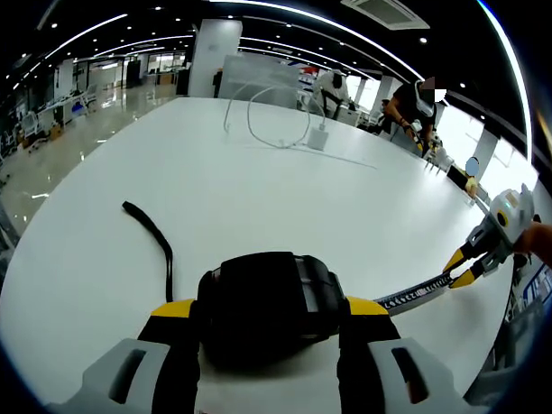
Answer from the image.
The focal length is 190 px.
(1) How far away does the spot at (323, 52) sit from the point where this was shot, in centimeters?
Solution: 459.3 centimeters
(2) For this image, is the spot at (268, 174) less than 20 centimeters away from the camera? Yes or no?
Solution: no
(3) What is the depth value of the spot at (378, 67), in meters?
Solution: 4.213 meters
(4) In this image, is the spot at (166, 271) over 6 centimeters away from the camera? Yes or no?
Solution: yes
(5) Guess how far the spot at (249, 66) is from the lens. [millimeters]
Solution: 880 millimeters
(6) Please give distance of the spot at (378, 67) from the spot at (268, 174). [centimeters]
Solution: 673.9 centimeters
